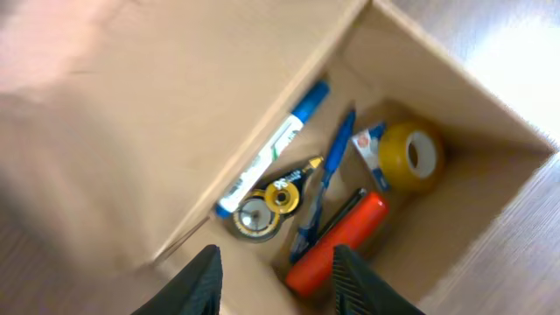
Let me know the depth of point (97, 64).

18.0 centimetres

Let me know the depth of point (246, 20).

16.3 centimetres

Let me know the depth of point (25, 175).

15.2 centimetres

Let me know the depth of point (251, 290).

20.0 centimetres

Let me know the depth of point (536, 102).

24.8 centimetres

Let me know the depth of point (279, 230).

25.9 centimetres

